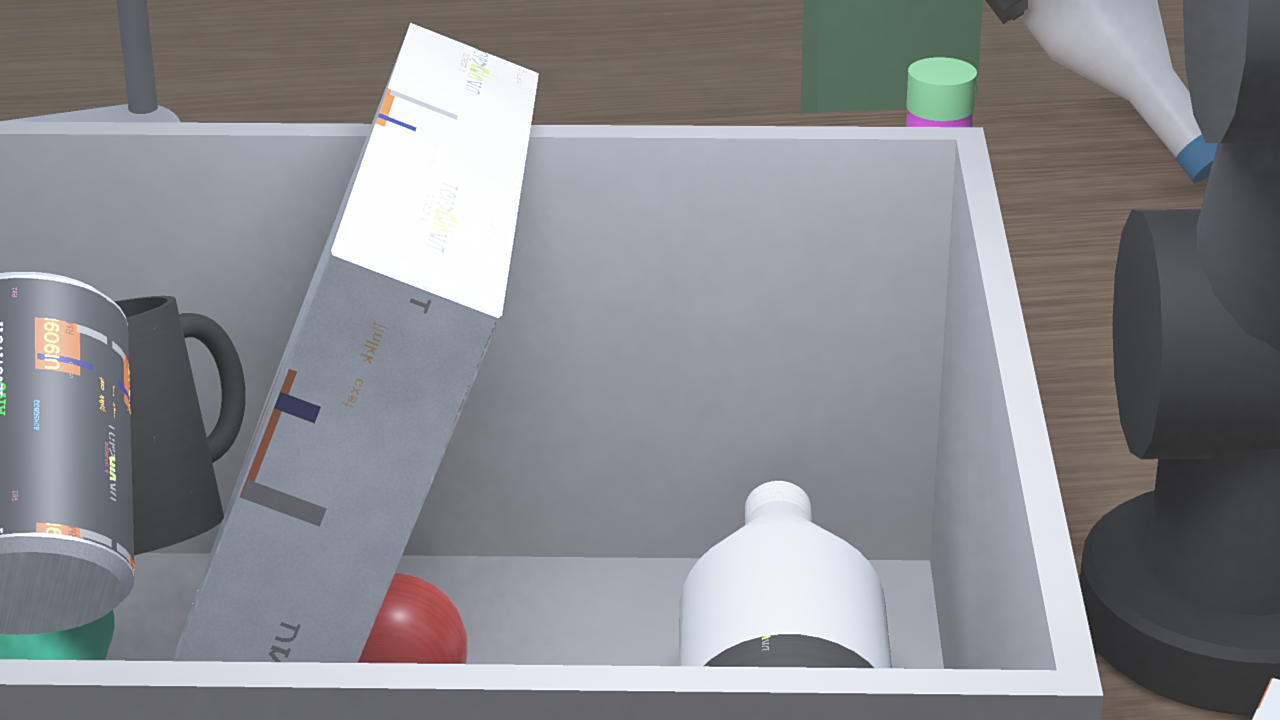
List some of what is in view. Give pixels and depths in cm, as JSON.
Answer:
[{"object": "box", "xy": [373, 366], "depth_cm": 85.9}]

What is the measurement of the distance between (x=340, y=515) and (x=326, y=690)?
3.70 inches

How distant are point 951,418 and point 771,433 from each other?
99 millimetres

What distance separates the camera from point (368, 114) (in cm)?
360.8

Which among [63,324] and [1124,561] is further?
[1124,561]

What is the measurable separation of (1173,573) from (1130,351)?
0.338 feet

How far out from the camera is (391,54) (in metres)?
3.784

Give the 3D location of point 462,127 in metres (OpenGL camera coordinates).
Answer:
(-0.068, 0.089, -1.017)

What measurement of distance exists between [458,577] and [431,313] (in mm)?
392

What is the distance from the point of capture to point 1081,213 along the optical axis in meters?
1.552

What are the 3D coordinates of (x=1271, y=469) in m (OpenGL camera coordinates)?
(0.264, -0.046, -1.107)

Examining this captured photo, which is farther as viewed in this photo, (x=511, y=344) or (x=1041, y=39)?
(x=1041, y=39)

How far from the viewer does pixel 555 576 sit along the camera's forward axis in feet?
4.026

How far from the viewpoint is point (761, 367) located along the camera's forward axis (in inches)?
46.73

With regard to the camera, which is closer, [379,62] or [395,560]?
[395,560]

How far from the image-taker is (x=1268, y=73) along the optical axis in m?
0.927

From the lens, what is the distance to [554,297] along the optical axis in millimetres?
1171

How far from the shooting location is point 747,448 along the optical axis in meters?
1.209
